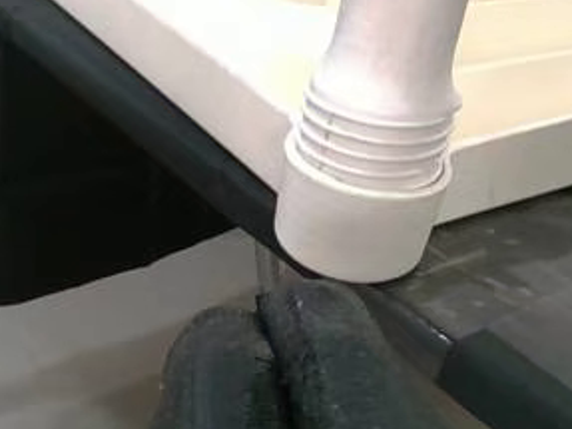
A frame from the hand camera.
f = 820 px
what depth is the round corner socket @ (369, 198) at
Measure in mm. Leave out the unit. 266
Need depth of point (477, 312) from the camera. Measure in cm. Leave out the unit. 28.1
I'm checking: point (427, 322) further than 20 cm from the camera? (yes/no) Yes
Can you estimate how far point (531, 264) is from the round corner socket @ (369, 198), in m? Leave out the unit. 0.081
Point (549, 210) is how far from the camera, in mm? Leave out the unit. 348
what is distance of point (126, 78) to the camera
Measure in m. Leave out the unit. 0.401
